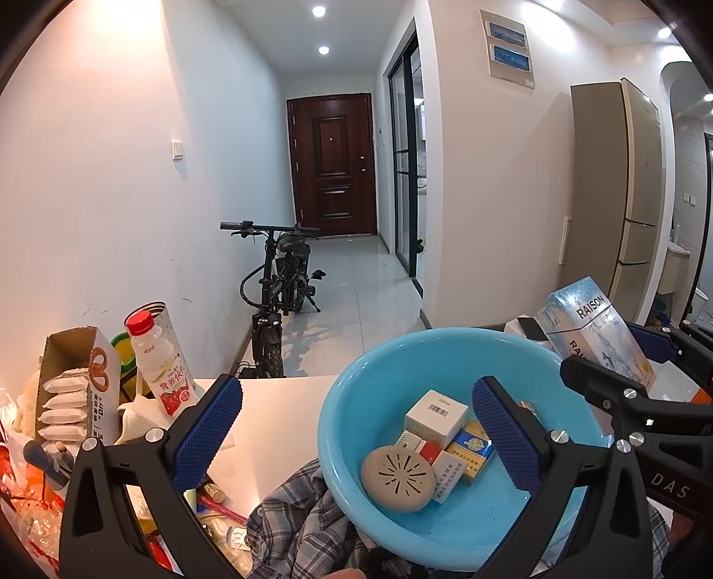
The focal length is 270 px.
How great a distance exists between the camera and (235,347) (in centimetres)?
155.9

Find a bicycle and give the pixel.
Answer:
(281, 290)

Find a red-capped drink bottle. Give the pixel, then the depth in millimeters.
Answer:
(158, 361), 284 millimeters

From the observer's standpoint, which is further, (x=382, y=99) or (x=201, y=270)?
(x=382, y=99)

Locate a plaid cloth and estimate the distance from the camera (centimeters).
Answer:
(294, 521), 20.8 centimeters

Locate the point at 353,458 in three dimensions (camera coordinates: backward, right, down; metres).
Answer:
(-0.234, -0.002, 0.157)

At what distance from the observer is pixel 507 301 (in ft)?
5.252

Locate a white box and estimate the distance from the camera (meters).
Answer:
[437,417], 0.290 meters

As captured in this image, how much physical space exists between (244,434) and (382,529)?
0.909 ft

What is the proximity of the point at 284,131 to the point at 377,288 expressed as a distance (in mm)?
2422

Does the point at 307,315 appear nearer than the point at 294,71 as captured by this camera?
Yes

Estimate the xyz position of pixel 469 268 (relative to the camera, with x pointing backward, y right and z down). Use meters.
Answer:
(-1.489, 0.665, -0.171)

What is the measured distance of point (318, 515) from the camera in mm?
205

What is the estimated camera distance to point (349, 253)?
10.929 ft

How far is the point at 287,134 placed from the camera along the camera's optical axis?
318.1 cm

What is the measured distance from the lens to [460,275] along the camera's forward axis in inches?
59.29

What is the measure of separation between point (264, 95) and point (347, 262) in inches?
80.55

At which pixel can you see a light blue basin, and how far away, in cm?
[357, 401], 28.0 cm

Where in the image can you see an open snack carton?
(75, 383)

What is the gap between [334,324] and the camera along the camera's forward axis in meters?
1.947

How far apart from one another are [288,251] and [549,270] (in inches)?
67.36

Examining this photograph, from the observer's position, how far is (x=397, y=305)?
214.2 centimetres

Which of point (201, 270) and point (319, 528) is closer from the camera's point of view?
point (319, 528)
